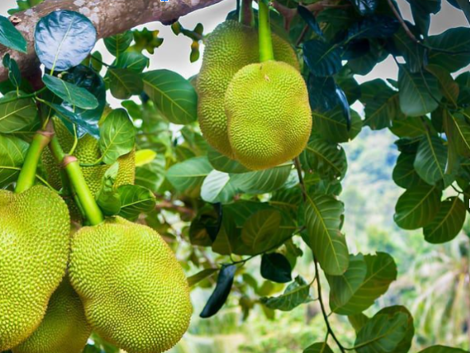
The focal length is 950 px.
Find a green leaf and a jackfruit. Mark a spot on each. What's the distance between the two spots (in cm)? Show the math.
Green leaf: at (327, 233), depth ≈ 182.5 cm
Jackfruit: at (223, 68), depth ≈ 162.4 cm
Offset across the image ≈ 35.9 cm
Depth offset = 182.5 - 162.4 = 20.1 cm
Distance = √(offset across the image² + depth offset²) = √(35.9² + 20.1²) = 41.1 cm
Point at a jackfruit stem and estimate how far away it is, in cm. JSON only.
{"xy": [82, 190], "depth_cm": 146.5}
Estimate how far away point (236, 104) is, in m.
1.53
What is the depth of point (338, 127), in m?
1.88
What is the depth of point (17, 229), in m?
1.37
